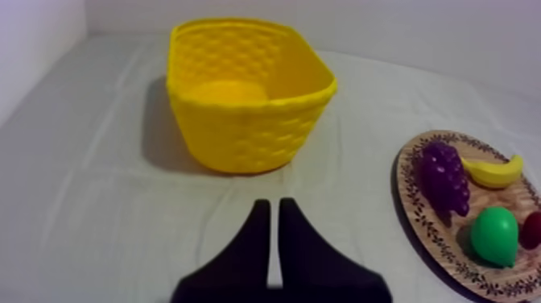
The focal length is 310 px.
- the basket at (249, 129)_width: 177mm
